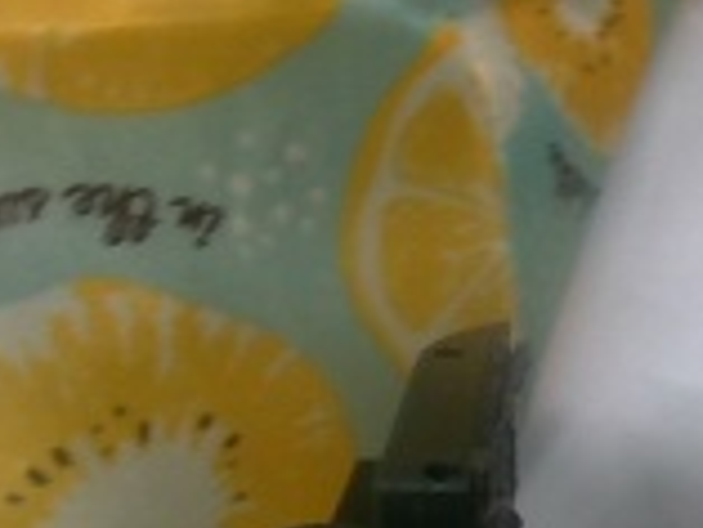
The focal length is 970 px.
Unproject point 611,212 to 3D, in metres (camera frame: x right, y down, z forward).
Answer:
(0.041, -0.008, 0.150)

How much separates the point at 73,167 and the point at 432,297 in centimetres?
3.8

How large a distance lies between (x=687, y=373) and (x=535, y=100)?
0.045m

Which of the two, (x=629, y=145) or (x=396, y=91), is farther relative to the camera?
(x=629, y=145)

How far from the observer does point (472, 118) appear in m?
0.107

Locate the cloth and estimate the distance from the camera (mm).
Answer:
[78,279], 93 mm

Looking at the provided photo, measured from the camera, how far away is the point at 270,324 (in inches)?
3.91

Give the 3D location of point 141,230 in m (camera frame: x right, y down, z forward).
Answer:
(-0.019, -0.003, 0.096)

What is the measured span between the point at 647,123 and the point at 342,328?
84 mm

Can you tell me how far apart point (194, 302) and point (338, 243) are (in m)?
0.016

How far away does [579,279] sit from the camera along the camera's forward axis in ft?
0.466

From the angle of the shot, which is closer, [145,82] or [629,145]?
[145,82]

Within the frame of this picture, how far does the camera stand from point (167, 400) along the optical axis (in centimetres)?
9.4

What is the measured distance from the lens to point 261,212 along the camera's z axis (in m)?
0.099

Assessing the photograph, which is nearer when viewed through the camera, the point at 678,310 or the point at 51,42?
the point at 51,42

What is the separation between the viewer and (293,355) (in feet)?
0.328

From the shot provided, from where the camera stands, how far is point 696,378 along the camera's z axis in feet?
0.423

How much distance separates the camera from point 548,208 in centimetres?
11.7
